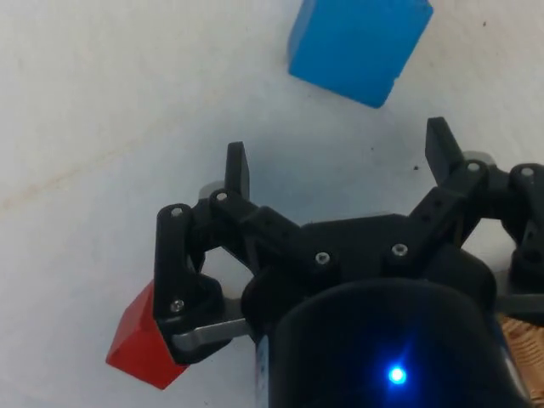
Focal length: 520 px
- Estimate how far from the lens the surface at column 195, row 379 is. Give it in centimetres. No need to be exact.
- 45 cm
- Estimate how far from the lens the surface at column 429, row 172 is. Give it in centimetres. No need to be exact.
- 32 cm
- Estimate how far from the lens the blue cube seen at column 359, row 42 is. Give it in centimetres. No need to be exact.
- 22 cm
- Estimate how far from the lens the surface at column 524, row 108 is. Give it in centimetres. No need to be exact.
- 29 cm
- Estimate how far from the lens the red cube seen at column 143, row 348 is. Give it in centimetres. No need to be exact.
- 35 cm
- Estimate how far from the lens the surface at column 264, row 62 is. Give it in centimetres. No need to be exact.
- 28 cm
